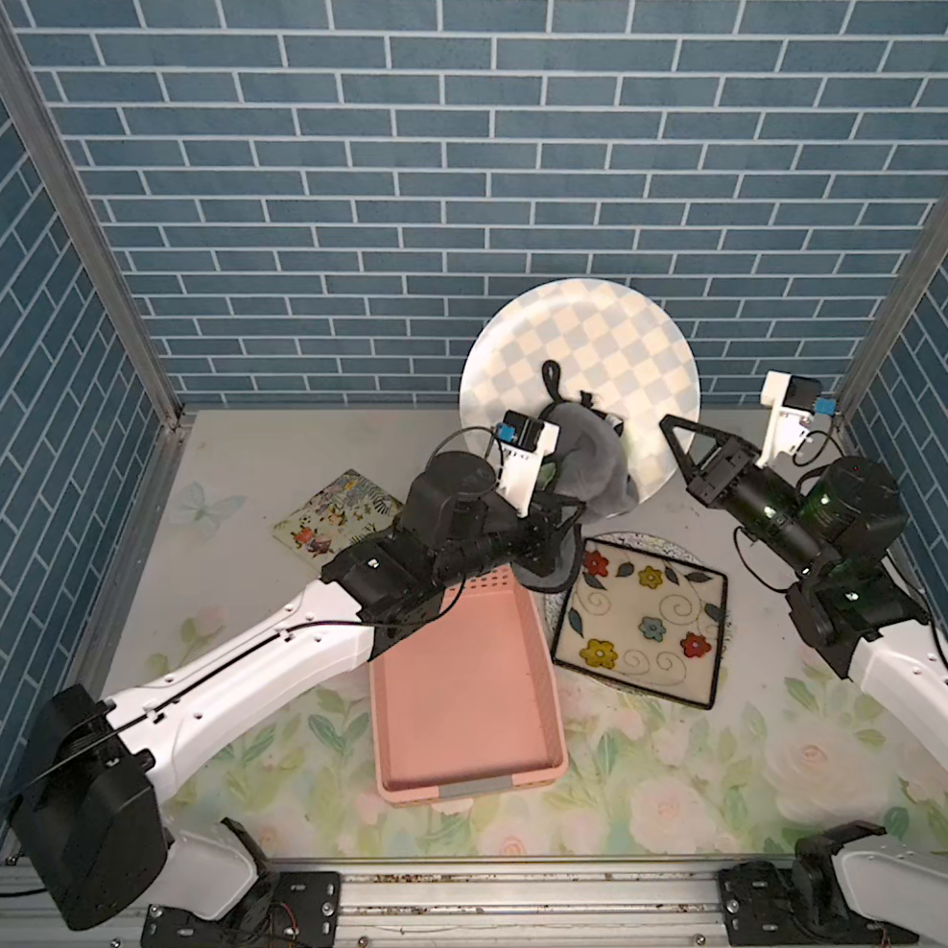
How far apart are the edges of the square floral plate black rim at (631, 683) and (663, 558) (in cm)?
19.0
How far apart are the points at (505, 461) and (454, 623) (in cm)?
39.3
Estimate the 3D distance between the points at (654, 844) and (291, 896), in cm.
40.4
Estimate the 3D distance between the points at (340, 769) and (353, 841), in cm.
8.2
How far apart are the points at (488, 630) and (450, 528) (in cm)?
43.7
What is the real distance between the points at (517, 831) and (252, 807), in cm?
30.7
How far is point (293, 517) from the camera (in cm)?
107.8
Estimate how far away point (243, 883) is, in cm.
62.3
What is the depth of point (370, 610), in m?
0.533
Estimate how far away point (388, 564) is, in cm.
57.7
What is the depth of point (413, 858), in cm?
79.1
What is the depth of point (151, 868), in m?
0.449
